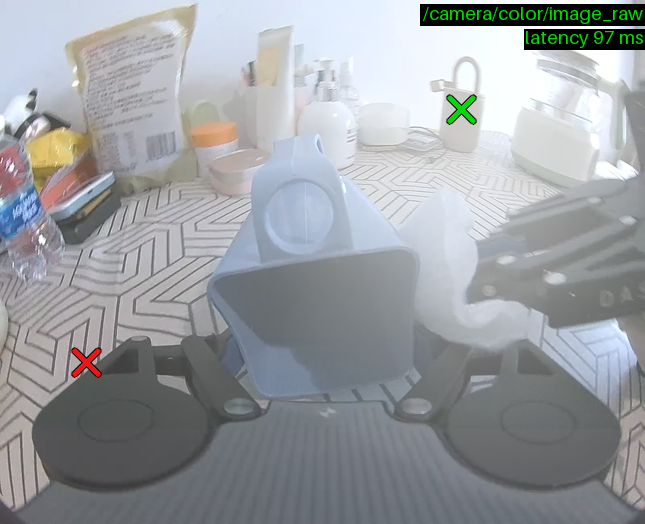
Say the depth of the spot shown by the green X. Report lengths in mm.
Approximately 424 mm
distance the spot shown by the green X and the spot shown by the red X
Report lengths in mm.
Approximately 564 mm
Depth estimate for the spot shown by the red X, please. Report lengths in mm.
Approximately 132 mm
